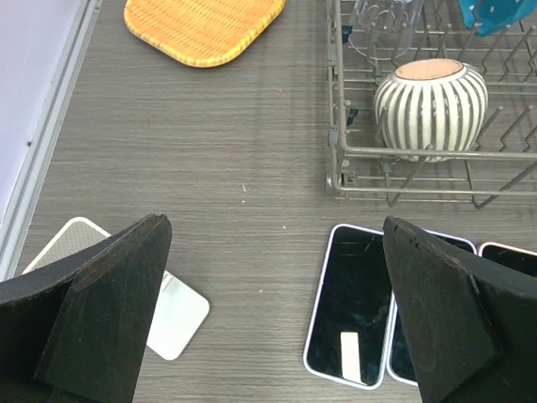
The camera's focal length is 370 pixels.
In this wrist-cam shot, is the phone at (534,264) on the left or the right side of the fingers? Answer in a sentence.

To bring the tool in line with the phone at (534,264), nudge it right.

